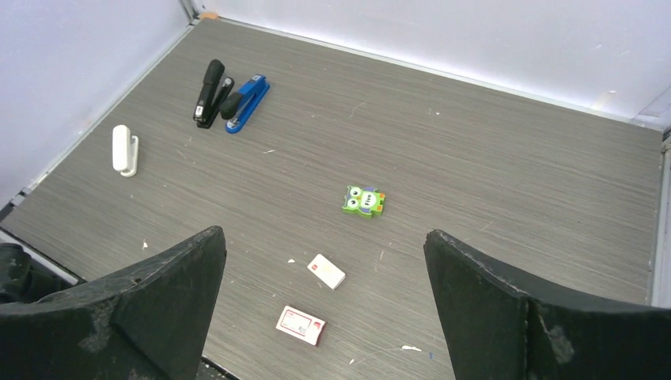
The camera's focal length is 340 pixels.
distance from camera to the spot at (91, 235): 65 centimeters.
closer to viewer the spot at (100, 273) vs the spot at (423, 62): The spot at (100, 273).
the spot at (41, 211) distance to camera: 69 centimeters.
